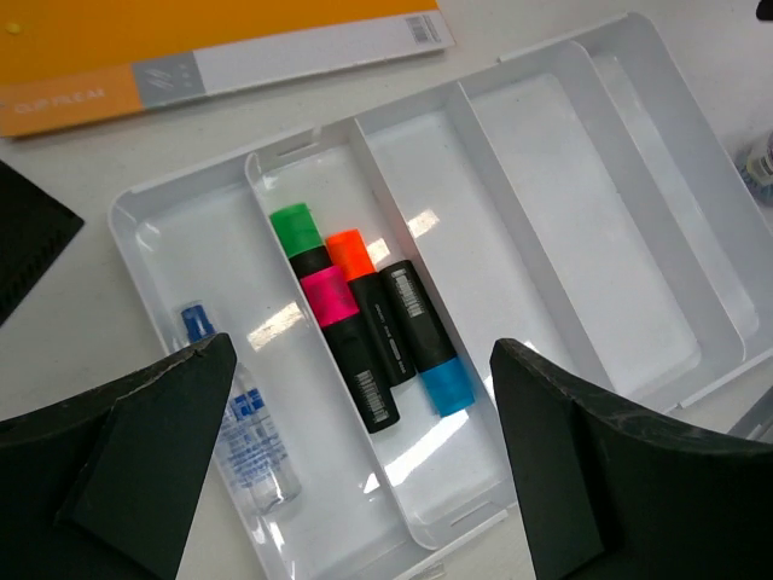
(1) If the tray at pixel [559, 192] were knocked straight sideways toward the closer of the photo's left and right edges, which edge would it head for, left or right?
Solution: right
(2) Suppose the image is cut down the middle and the two halves trade places. Would the part of the tray at pixel [559, 192] then sit in the right-hand half?
Solution: no
